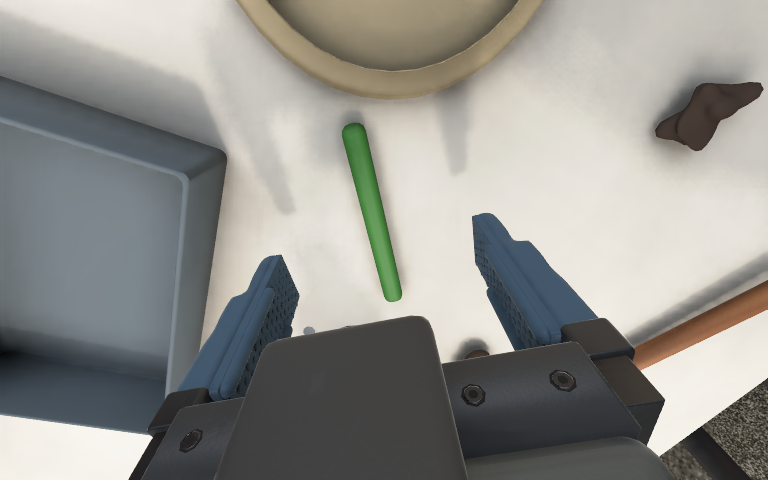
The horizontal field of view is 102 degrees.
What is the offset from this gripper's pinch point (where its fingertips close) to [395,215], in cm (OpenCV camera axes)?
(0.9, -2.5, 3.6)

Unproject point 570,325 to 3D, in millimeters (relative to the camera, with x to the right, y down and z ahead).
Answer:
(49, 23, 82)

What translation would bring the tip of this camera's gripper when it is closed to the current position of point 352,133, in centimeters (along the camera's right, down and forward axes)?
(-1.4, -6.4, 0.0)

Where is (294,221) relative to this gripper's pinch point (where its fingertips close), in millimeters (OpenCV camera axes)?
(-54, -21, 34)

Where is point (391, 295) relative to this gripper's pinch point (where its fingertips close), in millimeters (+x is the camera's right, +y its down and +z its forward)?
(7, 28, 51)

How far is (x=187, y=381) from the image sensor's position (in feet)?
0.309

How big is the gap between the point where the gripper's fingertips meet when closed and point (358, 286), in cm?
6.7

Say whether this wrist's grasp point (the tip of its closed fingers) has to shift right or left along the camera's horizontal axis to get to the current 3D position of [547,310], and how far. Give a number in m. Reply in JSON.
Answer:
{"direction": "right", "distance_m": 0.049}

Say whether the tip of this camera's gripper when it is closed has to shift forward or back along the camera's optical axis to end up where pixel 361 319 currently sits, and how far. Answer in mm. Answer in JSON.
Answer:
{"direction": "forward", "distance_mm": 76}

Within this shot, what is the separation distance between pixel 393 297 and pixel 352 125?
11.3 centimetres

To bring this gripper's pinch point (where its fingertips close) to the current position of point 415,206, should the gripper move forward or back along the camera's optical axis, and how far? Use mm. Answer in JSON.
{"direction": "forward", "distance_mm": 34}

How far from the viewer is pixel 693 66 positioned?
0.535ft

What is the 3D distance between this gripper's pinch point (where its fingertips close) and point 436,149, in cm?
7.1

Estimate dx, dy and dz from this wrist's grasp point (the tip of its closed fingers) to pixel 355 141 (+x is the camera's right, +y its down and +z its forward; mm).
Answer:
(-13, -60, 2)

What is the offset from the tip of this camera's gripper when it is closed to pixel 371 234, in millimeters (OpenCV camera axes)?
(-6, -13, 29)

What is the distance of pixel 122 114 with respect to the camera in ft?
0.520

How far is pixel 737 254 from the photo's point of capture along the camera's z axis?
225 millimetres

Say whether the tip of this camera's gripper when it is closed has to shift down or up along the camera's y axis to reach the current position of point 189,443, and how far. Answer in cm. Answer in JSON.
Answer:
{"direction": "down", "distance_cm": 3.4}
